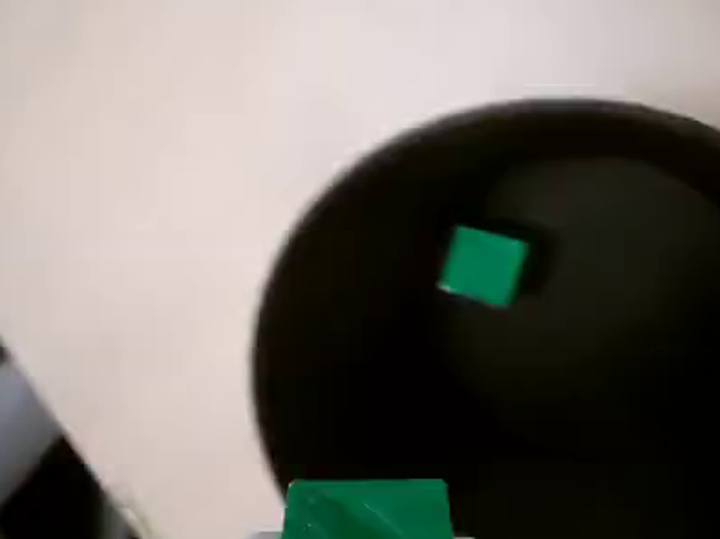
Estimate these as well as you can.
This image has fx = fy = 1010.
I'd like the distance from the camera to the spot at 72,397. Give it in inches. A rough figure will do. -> 15 inches.
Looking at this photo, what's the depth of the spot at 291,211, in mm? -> 308 millimetres.
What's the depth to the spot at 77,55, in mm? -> 332 millimetres.
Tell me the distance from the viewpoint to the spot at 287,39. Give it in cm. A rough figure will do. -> 29 centimetres.
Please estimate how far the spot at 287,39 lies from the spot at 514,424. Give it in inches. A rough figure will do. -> 5 inches.
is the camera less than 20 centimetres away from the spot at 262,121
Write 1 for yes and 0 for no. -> 0
